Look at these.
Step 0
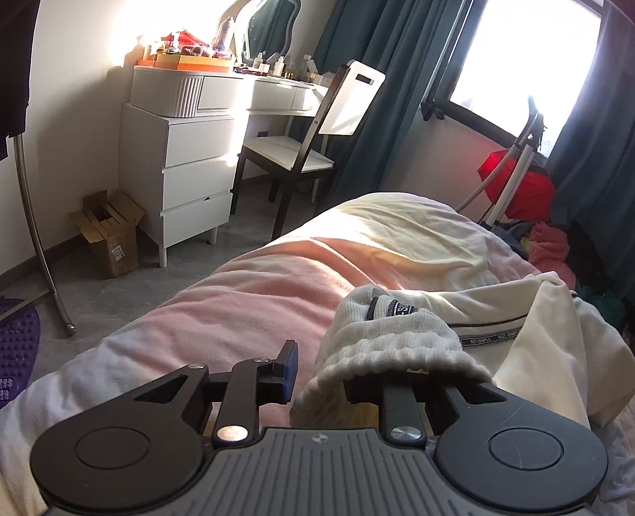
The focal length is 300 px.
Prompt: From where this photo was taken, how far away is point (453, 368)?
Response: about 79 mm

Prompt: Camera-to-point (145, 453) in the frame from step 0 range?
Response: about 47 mm

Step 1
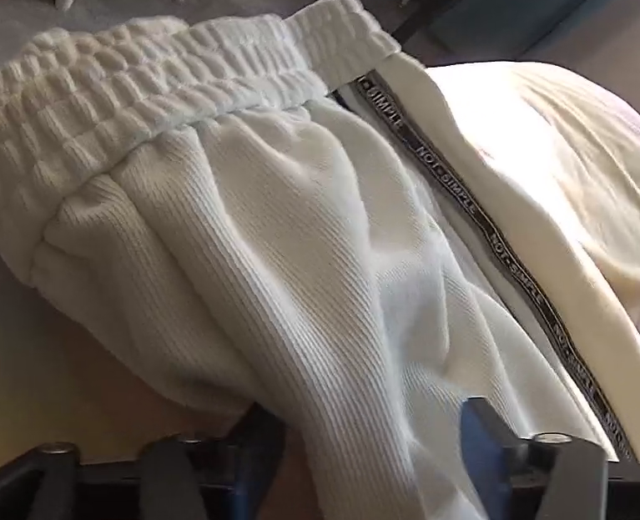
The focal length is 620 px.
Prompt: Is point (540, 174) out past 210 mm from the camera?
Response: yes

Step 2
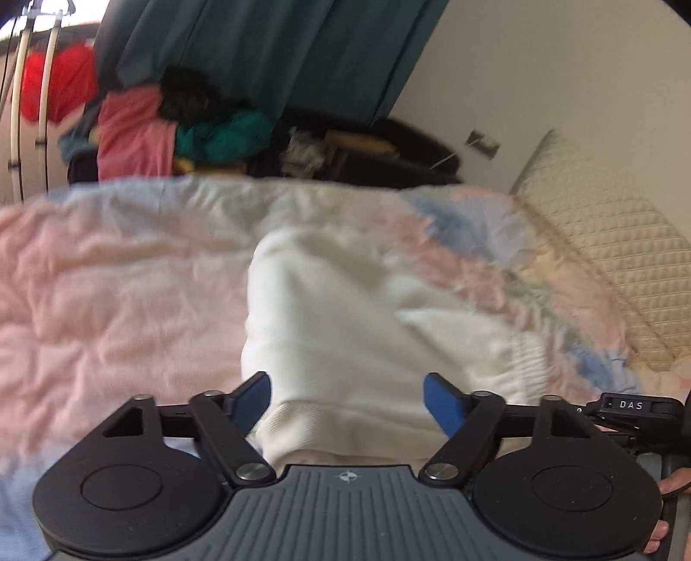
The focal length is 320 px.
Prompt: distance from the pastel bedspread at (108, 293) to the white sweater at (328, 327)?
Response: about 234 mm

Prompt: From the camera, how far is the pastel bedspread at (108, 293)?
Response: about 266 mm

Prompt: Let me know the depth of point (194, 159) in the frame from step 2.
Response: about 852 mm

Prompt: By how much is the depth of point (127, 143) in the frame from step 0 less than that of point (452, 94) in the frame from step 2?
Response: 419 mm

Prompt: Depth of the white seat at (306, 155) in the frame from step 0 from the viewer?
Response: about 1217 mm

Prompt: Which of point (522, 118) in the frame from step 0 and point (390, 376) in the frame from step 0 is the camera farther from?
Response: point (522, 118) in the frame from step 0

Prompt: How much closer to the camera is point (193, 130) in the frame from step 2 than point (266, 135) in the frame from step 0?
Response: 862 mm

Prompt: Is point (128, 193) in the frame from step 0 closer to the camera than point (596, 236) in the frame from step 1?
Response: no

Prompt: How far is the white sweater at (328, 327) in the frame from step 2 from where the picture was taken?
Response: about 273 mm

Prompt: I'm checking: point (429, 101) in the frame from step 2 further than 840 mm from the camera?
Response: yes

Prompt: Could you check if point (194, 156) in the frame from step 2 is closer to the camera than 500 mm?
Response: no

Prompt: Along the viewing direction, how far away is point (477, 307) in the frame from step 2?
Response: about 557 mm

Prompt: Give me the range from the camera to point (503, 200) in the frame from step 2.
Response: about 845 mm

